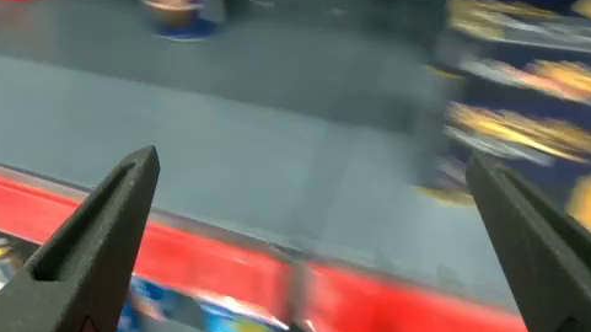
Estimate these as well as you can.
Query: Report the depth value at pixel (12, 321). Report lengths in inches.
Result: The depth is 2.7 inches.
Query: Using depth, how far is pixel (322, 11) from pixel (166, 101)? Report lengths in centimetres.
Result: Looks like 21.4 centimetres.
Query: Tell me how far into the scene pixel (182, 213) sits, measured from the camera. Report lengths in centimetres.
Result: Approximately 26.0 centimetres.
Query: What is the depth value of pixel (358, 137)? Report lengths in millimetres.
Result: The camera is 323 millimetres from pixel (358, 137).
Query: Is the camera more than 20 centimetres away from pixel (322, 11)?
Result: yes
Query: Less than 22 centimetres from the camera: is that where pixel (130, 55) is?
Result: no
